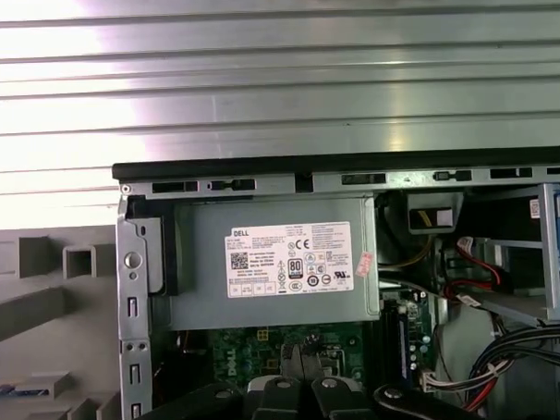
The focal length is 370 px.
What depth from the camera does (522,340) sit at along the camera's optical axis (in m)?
0.306

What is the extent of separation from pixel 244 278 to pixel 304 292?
0.124 ft

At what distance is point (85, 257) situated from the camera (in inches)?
13.85

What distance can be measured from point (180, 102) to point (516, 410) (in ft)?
1.586

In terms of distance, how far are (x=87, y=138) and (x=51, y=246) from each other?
11.7cm

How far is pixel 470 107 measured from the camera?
39.9 centimetres

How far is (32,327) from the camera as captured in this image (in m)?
0.318

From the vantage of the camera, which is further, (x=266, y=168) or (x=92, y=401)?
(x=92, y=401)

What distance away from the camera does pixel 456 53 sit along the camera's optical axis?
15.75 inches

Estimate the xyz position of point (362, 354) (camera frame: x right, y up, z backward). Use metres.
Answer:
(0.083, -0.145, -0.363)

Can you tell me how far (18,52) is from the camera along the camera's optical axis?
383 millimetres

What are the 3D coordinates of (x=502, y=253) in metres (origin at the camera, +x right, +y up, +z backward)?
(0.190, -0.038, -0.312)

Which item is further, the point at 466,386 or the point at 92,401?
the point at 92,401

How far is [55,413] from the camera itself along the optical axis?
352mm

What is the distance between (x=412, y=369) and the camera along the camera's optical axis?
1.169 feet

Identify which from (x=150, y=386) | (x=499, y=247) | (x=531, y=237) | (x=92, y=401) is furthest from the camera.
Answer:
(x=92, y=401)

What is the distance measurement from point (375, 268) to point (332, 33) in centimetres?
28.3

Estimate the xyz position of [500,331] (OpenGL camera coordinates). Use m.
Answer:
(0.202, -0.111, -0.332)

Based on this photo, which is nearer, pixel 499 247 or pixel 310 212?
pixel 310 212

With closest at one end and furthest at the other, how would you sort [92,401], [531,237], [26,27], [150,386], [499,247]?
[150,386] → [531,237] → [499,247] → [92,401] → [26,27]

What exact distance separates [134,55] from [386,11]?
27.5 cm

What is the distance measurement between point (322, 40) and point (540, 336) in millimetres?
346

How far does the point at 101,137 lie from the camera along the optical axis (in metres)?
0.381
